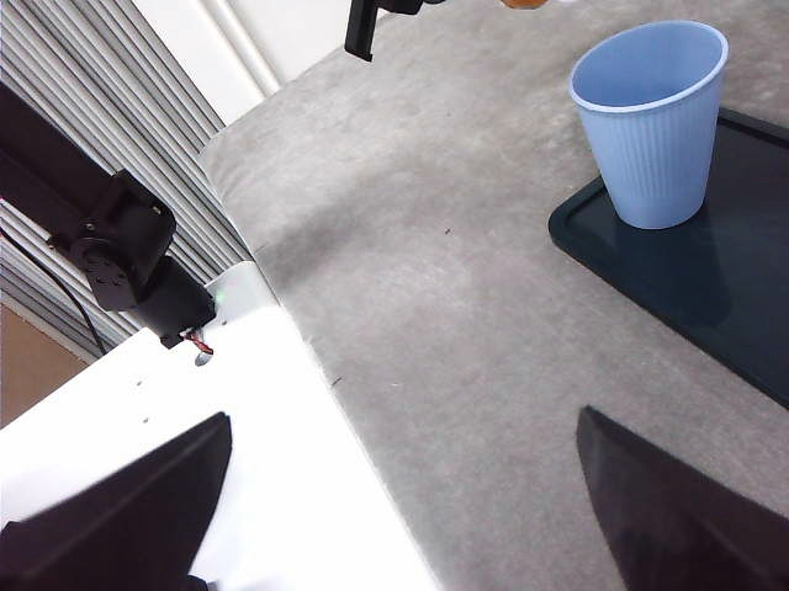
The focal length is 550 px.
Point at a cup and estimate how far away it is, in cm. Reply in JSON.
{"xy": [645, 86], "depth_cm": 35.2}
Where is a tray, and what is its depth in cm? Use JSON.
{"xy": [710, 276], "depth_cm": 33.4}
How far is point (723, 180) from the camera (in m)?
0.375
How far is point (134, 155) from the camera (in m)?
1.298
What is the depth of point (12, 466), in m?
0.508
